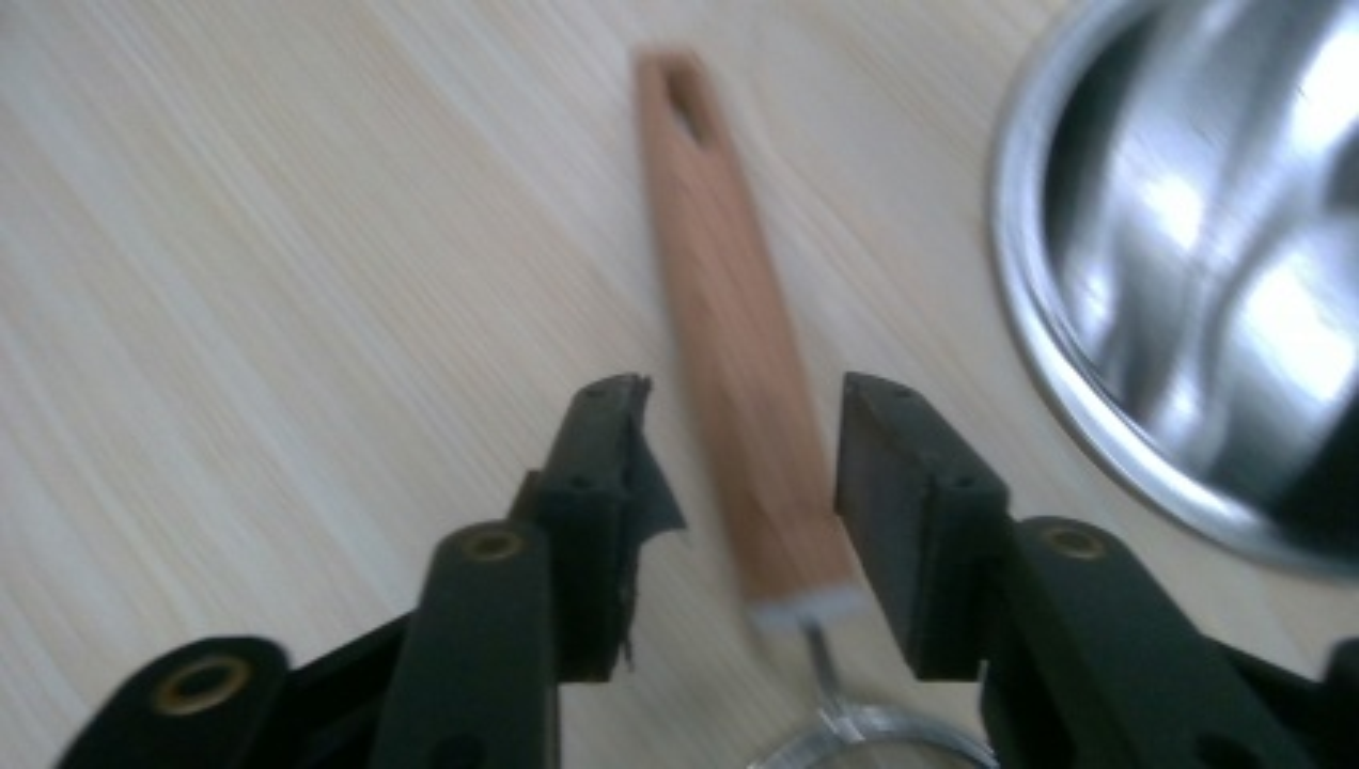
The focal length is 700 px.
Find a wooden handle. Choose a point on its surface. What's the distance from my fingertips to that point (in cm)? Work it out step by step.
Where the fingertips would meet: pixel (732, 437), depth ≈ 11.2 cm
Wooden handle: pixel (729, 370), depth ≈ 14.5 cm
Ahead = object depth - fingertip depth = 14.5 - 11.2 = 3.3 cm
Right of the fingertips ≈ 0.2 cm
Down from the fingertips ≈ -1.2 cm
Straight-line distance = √(ahead² + right² + down²) = √(3.3² + 0.2² + (-1.2)²) = 3.5 cm
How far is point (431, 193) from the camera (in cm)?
15.4
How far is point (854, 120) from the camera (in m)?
0.15
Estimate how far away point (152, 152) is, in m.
0.15
